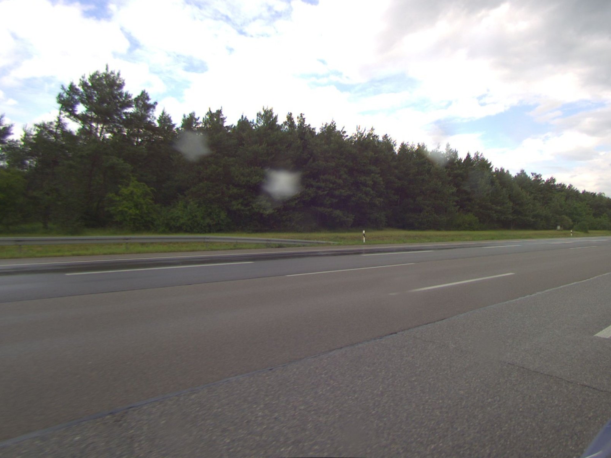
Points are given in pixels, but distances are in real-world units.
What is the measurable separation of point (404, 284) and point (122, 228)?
29313 mm

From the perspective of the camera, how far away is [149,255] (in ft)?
55.3

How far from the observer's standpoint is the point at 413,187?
56.9 metres

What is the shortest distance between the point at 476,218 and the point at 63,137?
56.4 metres

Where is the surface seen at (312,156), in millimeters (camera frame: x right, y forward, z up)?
(840, 41377, 7641)

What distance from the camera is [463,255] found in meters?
17.7

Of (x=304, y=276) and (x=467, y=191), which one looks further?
(x=467, y=191)

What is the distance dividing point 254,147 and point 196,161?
5397 mm

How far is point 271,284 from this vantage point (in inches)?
355

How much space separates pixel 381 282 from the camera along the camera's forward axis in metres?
9.48

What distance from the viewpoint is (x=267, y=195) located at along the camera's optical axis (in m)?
43.5

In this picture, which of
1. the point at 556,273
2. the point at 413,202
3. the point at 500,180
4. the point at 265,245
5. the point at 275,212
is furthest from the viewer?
the point at 500,180

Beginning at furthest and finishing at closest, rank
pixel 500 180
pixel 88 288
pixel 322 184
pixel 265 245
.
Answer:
1. pixel 500 180
2. pixel 322 184
3. pixel 265 245
4. pixel 88 288

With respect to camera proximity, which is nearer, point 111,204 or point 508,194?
point 111,204

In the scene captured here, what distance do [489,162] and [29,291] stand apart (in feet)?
241

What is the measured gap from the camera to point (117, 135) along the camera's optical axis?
32.1 m

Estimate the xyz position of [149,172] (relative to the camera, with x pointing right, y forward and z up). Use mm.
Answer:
(-14705, 36598, 5157)

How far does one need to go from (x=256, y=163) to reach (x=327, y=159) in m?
10.7

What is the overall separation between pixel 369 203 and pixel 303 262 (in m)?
34.7

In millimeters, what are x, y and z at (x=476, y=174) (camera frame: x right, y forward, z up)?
(31261, 67762, 9477)

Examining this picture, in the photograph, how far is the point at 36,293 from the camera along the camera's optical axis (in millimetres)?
7874

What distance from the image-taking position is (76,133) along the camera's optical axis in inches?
1401

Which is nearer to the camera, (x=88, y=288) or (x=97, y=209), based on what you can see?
(x=88, y=288)
